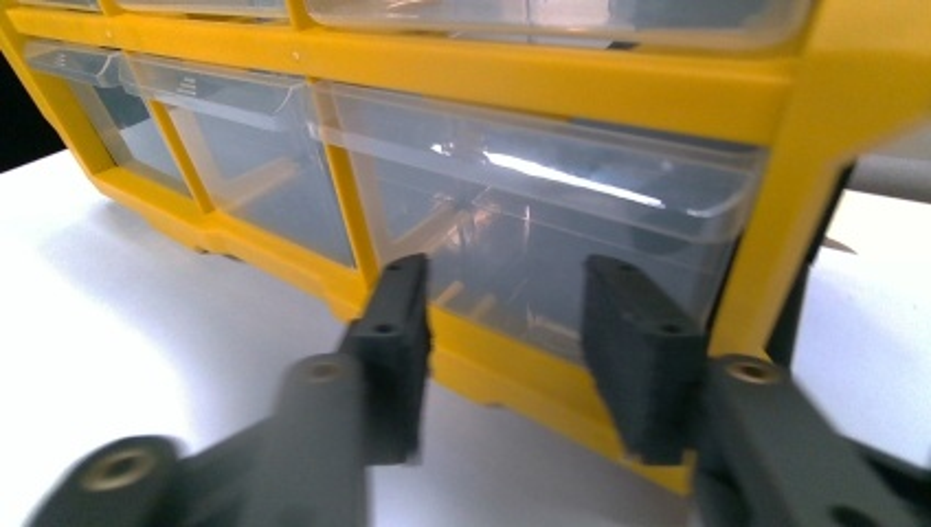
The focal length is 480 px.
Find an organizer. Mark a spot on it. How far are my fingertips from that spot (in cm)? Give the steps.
Where the fingertips would meet: at (502, 291), depth ≈ 11.2 cm
Organizer: at (240, 115), depth ≈ 15.6 cm
Ahead = object depth - fingertip depth = 15.6 - 11.2 = 4.4 cm
Right of the fingertips ≈ -8.2 cm
Down from the fingertips ≈ -5.5 cm
Straight-line distance = √(ahead² + right² + down²) = √(4.4² + (-8.2)² + (-5.5)²) = 10.8 cm
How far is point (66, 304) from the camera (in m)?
0.239
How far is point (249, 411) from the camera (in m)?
0.177
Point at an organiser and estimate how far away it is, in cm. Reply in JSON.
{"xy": [440, 150], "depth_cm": 12.2}
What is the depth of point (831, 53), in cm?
6.4
